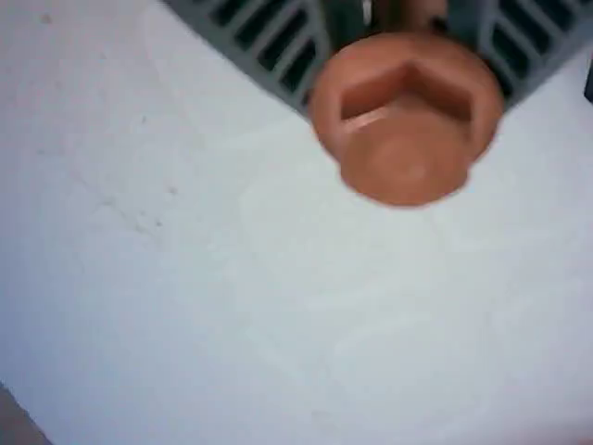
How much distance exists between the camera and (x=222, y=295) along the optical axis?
25.9 centimetres

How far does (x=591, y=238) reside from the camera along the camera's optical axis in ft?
0.757

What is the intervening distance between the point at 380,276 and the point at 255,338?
8.6 cm

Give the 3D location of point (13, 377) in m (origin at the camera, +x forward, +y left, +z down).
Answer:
(0.219, 0.148, 0.081)

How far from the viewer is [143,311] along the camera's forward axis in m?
0.249

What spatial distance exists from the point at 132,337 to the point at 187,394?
0.046 m

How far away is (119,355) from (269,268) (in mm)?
97

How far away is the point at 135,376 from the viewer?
0.760ft

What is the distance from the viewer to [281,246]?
0.258 m

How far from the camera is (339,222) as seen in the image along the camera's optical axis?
9.93 inches

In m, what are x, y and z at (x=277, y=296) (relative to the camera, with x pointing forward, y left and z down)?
(0.261, 0.012, 0.046)

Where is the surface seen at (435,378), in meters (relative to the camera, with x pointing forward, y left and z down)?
(0.262, -0.087, 0.097)

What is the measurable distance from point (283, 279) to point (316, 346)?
0.151 ft

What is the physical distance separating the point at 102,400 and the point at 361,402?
144mm

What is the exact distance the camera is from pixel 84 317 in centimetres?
24.1

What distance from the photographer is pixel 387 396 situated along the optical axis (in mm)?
253

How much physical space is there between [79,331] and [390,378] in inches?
7.27

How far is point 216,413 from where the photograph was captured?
0.757 feet
